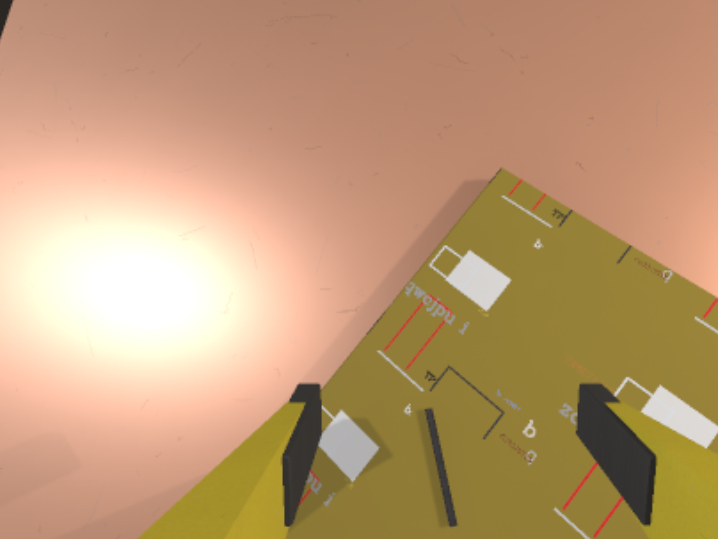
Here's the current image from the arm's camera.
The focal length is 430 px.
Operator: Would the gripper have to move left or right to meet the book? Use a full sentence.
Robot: Compared with the jaws, the book is off to the right.
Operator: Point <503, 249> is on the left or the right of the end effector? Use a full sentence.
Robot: Measured against the claw, point <503, 249> lies right.
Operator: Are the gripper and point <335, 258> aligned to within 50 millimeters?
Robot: no
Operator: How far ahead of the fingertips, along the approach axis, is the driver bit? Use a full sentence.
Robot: The approach depth from the fingertips to the driver bit is about 42 millimeters.
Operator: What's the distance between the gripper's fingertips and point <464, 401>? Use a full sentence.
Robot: Measured from the fingertips, point <464, 401> is 62 millimeters away.
